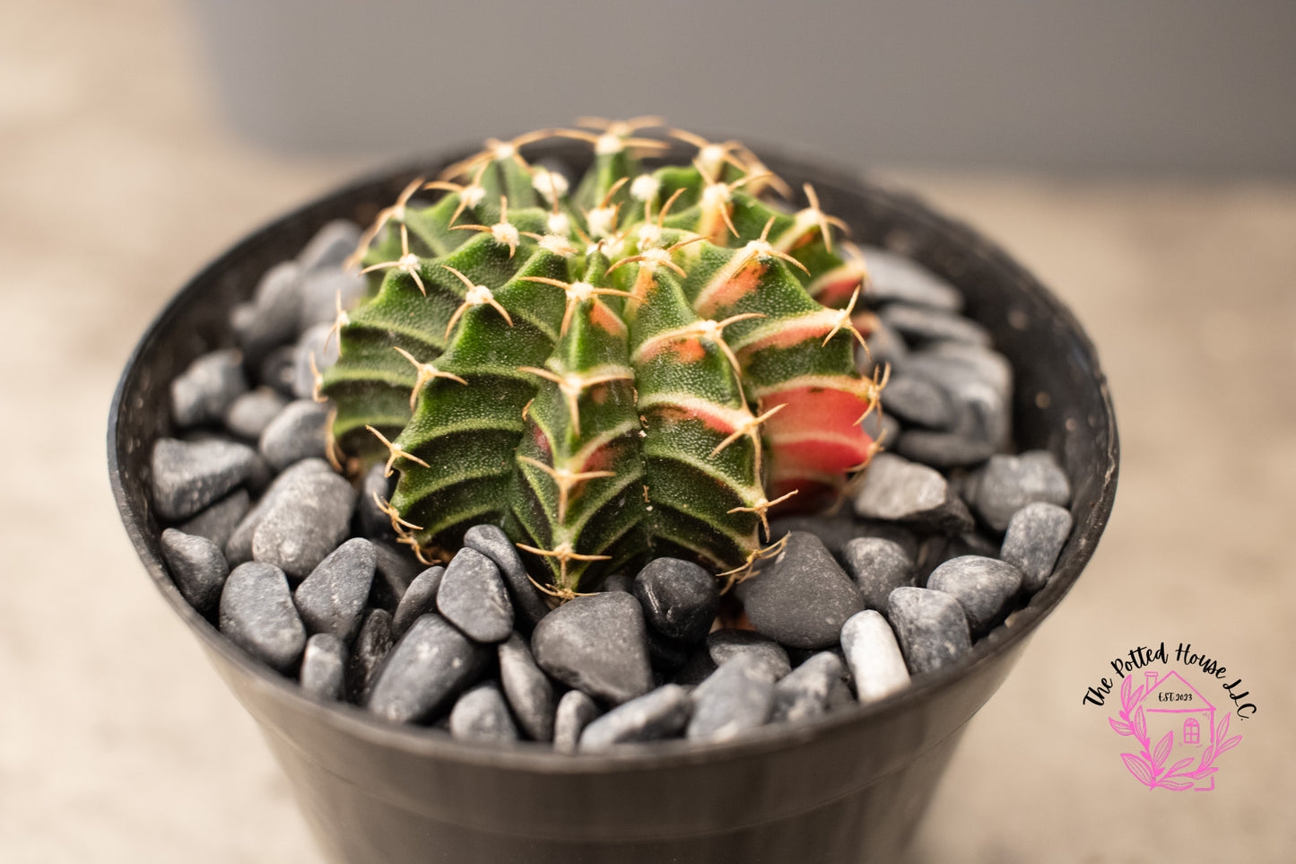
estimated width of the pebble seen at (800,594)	1.2 cm
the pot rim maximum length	8.8 cm
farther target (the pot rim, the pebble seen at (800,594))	the pebble
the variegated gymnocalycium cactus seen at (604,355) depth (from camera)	15.4 cm
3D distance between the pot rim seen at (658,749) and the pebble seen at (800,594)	3.3 cm
